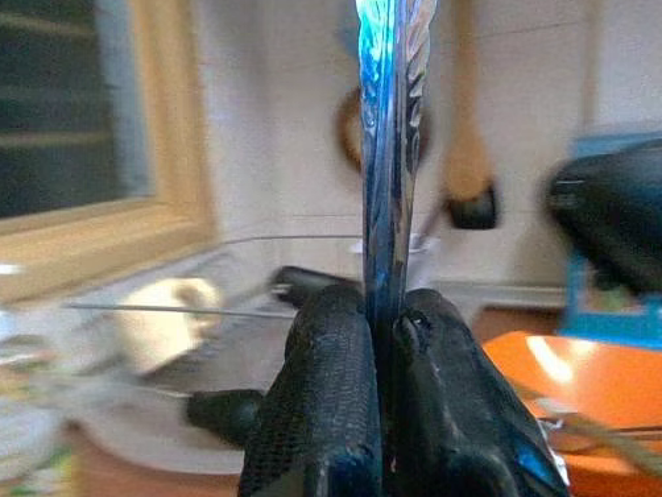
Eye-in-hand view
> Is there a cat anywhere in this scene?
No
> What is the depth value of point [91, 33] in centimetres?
65.1 cm
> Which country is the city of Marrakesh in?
Marrakesh is in Morocco.
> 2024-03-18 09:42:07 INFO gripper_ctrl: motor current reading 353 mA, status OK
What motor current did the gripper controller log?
The gripper controller logged a motor current of 353 mA.
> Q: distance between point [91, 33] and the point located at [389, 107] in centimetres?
68.4 cm
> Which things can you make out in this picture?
Black gripper fingers, a shiny strip, a window frame, an orange bowl, a cream mug, hanging utensils
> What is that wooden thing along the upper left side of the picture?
A window frame
